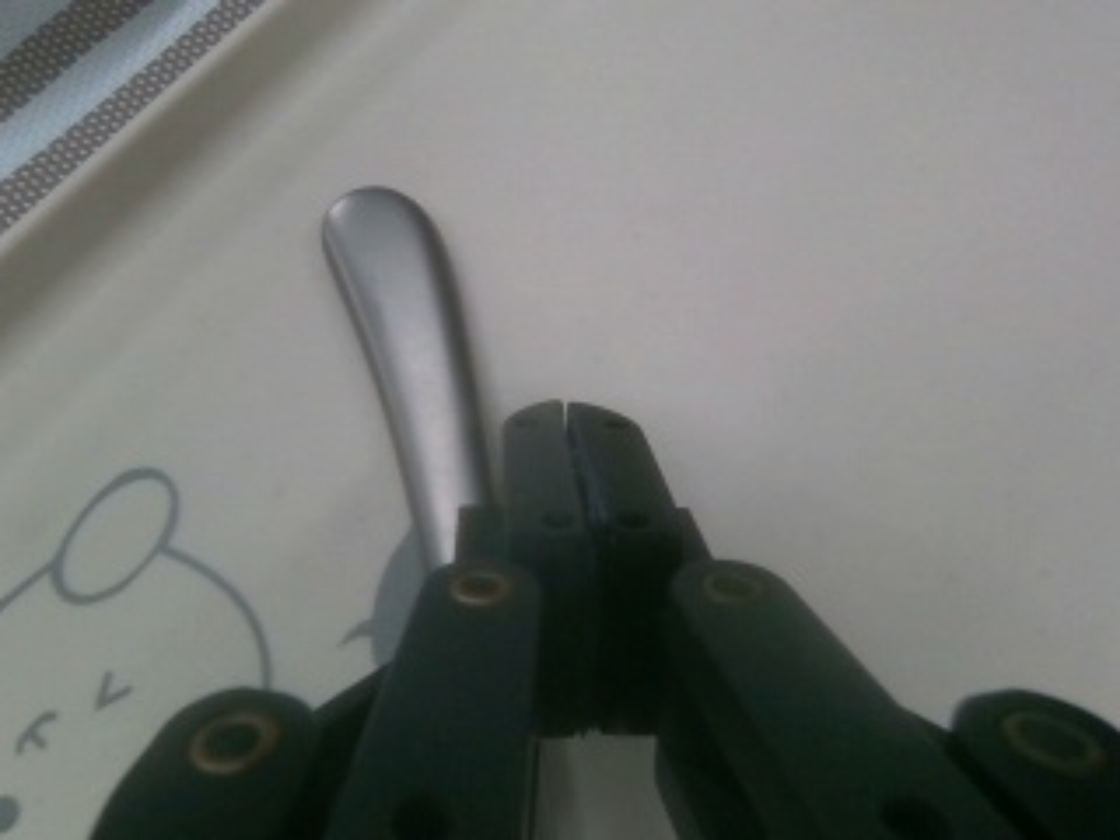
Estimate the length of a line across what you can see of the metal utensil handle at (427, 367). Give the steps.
Real size ≈ 1.5 cm
Edge pixels: (377, 384), (467, 354)
Apparent size = √((467 − 377)² + (384 − 354)²) = 95 px
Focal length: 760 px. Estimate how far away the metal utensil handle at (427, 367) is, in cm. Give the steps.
Distance from the camera = focal length × real size ÷ apparent size = 760 × 1.5 ÷ 95 = 12.0 cm
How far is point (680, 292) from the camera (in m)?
0.125
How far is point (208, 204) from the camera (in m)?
0.129
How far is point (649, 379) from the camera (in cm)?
12.0
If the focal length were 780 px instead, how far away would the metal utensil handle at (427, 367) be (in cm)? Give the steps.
Distance from the camera = focal length × real size ÷ apparent size = 780 × 1.5 ÷ 95 = 12.3 cm
